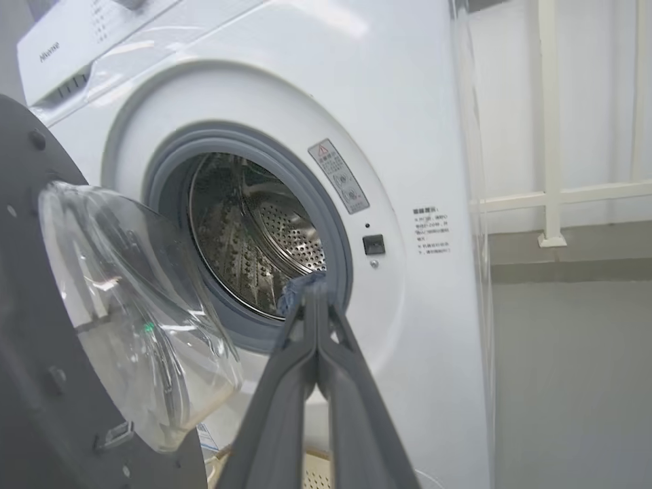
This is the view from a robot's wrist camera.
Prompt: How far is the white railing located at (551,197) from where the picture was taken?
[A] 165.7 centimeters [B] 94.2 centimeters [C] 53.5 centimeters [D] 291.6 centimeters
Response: B

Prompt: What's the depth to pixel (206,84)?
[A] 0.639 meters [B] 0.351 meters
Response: B

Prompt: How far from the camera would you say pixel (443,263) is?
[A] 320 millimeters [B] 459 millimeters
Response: A

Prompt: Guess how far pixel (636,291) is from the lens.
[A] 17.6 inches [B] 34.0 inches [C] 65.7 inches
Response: B

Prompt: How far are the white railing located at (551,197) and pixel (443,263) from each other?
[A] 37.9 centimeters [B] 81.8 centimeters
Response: B

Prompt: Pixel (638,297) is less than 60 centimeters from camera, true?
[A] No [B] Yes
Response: A

